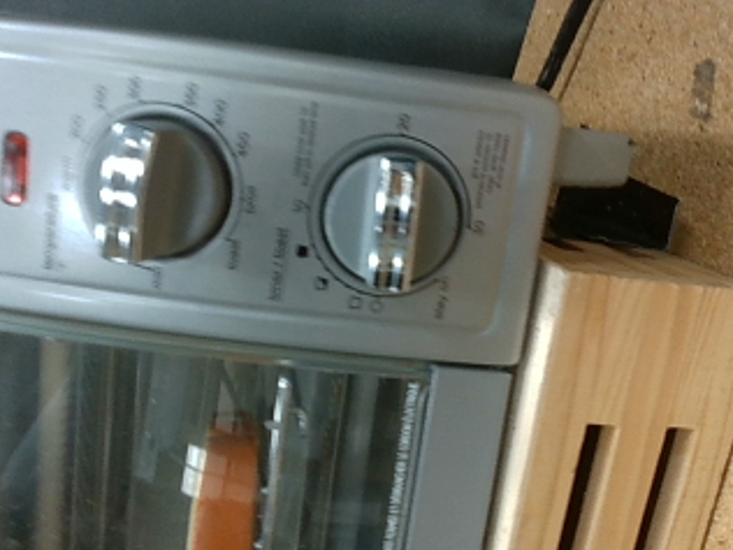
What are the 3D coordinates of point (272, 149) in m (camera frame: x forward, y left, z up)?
(0.184, 0.024, 0.032)

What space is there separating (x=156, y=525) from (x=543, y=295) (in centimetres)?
13.8

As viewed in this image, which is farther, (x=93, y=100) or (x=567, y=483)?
(x=567, y=483)

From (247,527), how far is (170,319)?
72 mm

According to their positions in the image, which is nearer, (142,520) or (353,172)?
(353,172)

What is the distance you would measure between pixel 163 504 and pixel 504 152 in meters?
0.147

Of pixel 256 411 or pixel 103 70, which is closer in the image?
pixel 103 70

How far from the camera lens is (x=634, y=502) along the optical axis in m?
0.209

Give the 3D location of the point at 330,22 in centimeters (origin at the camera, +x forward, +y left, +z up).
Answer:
(41.7, 2.1, 14.8)

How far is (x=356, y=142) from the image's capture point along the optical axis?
18.4 centimetres

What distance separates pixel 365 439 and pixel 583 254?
91 mm

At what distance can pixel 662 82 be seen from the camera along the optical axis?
0.892ft

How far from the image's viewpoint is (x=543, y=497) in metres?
0.205

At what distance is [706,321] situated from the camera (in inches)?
7.81

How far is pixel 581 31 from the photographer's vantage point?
34.6 centimetres

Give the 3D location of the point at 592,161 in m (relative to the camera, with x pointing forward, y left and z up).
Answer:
(0.209, -0.067, 0.034)

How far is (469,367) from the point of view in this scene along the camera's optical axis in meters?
0.202

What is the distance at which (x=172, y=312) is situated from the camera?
193 mm

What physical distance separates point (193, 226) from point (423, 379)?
76 mm

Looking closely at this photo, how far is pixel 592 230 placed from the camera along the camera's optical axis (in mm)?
309
